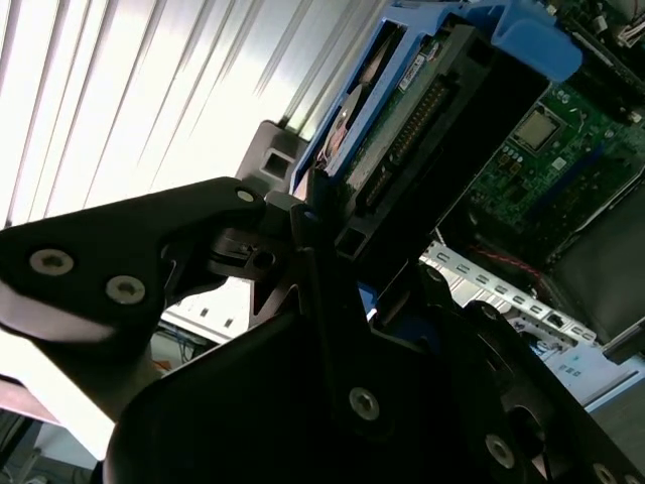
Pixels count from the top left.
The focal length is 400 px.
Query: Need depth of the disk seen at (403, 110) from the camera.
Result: 4.6 in.
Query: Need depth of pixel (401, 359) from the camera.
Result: 3.4 in.
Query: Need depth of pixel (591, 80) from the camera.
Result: 15.5 in.
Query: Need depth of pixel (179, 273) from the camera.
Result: 3.9 in.
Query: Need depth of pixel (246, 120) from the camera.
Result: 17.4 in.
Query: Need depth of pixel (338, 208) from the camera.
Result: 5.4 in.
